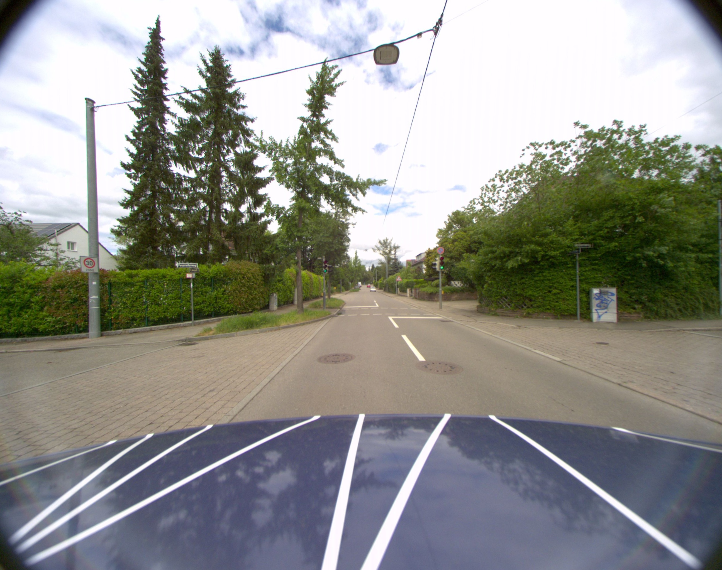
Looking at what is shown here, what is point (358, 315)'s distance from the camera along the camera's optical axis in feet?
48.0

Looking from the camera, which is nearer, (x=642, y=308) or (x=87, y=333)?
(x=642, y=308)

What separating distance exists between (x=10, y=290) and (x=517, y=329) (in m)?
19.3

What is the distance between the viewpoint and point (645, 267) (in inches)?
320

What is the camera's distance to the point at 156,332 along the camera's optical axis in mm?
10471

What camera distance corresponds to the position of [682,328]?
24.7ft

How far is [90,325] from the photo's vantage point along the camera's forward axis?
10.4m

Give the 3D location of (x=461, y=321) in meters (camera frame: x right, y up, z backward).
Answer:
(4.48, -1.51, -11.50)

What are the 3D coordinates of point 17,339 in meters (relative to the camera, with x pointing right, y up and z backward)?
(-13.72, -2.07, -10.08)

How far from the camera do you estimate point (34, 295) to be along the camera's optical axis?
997 centimetres

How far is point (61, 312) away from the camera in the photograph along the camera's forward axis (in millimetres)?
9966

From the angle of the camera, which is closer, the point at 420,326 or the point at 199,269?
the point at 420,326

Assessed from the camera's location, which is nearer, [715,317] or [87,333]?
[715,317]

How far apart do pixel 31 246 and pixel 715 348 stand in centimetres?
2793

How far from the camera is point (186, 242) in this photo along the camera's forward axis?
14687mm

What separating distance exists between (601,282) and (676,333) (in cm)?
226

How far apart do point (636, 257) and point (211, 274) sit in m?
16.2

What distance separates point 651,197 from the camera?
7654mm

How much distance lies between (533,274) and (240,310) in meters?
13.5

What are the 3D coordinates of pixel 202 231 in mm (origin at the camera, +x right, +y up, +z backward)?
(-8929, 3116, -14191)

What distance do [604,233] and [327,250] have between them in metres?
15.8

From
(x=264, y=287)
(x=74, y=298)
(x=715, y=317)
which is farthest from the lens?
(x=264, y=287)

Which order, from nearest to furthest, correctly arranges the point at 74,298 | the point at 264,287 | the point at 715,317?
the point at 715,317
the point at 74,298
the point at 264,287
